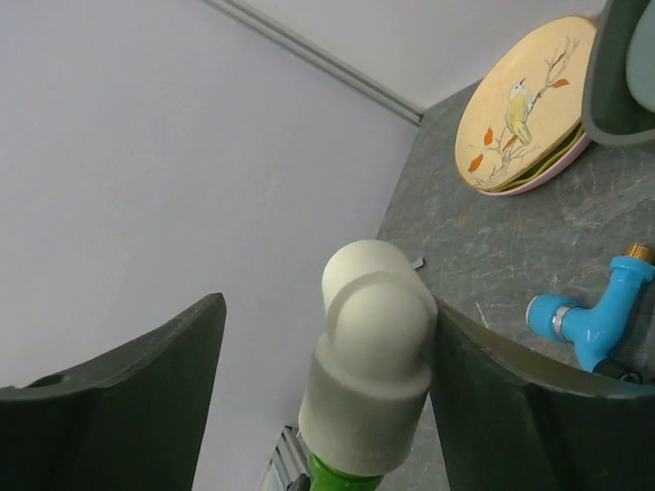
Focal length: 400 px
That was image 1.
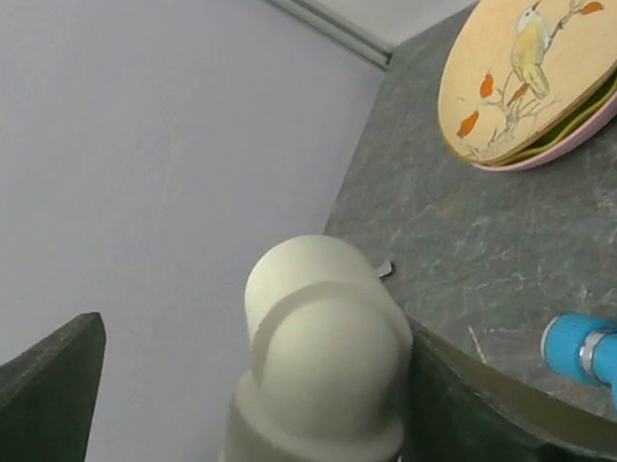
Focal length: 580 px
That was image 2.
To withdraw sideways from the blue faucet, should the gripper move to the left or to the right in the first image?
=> left
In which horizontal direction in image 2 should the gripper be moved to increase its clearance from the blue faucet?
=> left
